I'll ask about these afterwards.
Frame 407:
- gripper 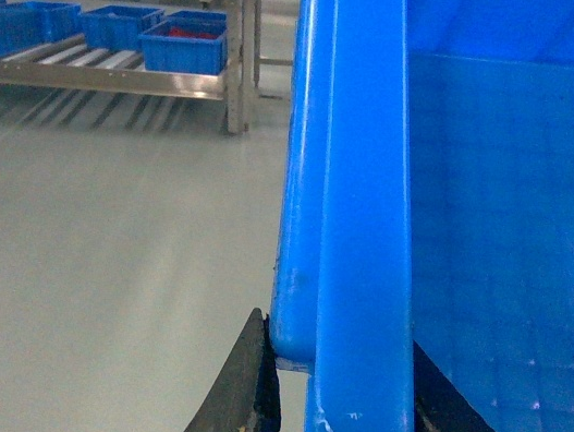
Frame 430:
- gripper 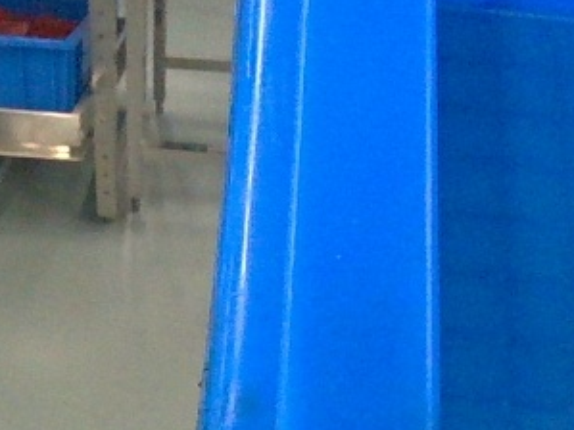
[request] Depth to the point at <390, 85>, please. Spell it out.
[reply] eighty-seven millimetres
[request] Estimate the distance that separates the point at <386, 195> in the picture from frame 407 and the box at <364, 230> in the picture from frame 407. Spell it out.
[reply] seven millimetres
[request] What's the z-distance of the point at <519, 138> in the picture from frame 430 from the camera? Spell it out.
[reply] two hundred eighty-six millimetres
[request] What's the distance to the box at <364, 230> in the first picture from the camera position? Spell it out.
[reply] seventy-four millimetres
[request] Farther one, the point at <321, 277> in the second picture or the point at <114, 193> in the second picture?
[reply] the point at <114, 193> in the second picture
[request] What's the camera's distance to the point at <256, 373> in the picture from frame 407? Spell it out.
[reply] seventy-nine millimetres
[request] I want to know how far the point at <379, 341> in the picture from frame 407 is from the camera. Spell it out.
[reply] sixty-eight millimetres
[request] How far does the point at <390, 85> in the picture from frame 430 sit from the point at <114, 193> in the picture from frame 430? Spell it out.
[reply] one thousand seven hundred sixty-one millimetres
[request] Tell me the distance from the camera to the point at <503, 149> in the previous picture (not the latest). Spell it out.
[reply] two hundred sixty-nine millimetres
